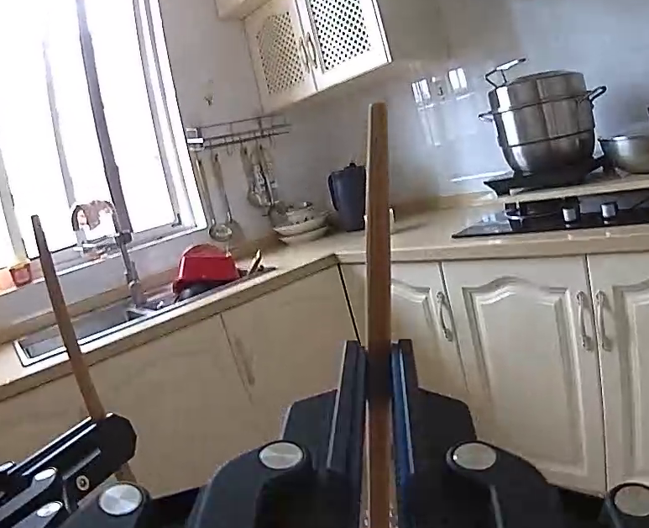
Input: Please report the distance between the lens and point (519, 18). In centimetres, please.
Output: 146.6
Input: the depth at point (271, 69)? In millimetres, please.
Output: 2020
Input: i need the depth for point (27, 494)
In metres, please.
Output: 0.117
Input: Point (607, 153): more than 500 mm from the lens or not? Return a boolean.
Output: true
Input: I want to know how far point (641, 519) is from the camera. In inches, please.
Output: 2.3
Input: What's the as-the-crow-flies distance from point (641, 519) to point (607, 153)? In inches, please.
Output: 49.0
